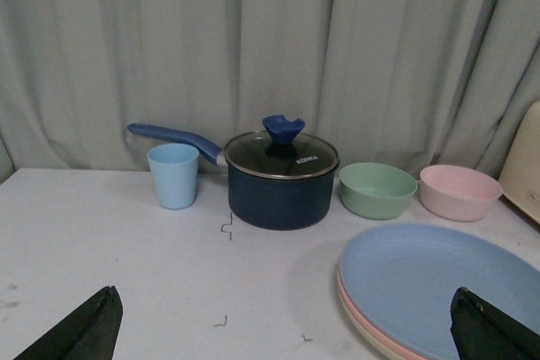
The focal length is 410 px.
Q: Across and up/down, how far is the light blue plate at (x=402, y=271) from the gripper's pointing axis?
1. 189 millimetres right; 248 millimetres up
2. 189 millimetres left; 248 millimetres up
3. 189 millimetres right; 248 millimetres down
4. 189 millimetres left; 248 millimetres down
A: 3
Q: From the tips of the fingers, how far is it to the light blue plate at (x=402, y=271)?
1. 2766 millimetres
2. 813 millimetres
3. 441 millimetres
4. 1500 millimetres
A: 3
